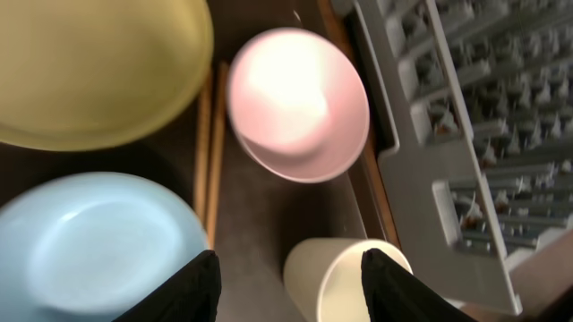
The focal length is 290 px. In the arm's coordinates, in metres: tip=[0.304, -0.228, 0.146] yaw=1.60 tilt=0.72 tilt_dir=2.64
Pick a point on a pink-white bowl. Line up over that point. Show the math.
Pink-white bowl: pixel (297, 98)
Spot straight below the gripper: (210, 228)
Error right in the image ≈ 0.072 m
Error up in the image ≈ 0.116 m
Image right, in the arm's axes = (cos(yaw), sin(yaw)) = (cos(1.60), sin(1.60)) = (-0.029, 1.000)
Image up, in the arm's axes = (-sin(yaw), cos(yaw)) = (-1.000, -0.029)
Move = error right × image right + error up × image up = 0.072 × (-0.029, 1.000) + 0.116 × (-1.000, -0.029) = (-0.118, 0.069) m
Goal = tip + move = (0.304, -0.228) + (-0.118, 0.069) = (0.186, -0.159) m
Length of the move = √((-0.118)² + 0.069²) = 0.137 m
Lined up to begin with (within 0.02 m)? 0.137 ≥ 0.02, so no
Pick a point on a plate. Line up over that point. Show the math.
Plate: pixel (102, 233)
Spot straight below the gripper: (210, 228)
Error right in the image ≈ -0.074 m
Error up in the image ≈ -0.001 m
Image right, in the arm's axes = (cos(yaw), sin(yaw)) = (cos(1.60), sin(1.60)) = (-0.029, 1.000)
Image up, in the arm's axes = (-sin(yaw), cos(yaw)) = (-1.000, -0.029)
Move = error right × image right + error up × image up = -0.074 × (-0.029, 1.000) + (-0.001) × (-1.000, -0.029) = (0.003, -0.074) m
Goal = tip + move = (0.304, -0.228) + (0.003, -0.074) = (0.307, -0.302) m
Length of the move = √(0.003² + (-0.074)²) = 0.074 m
Lined up to begin with (within 0.02 m)? 0.074 ≥ 0.02, so no
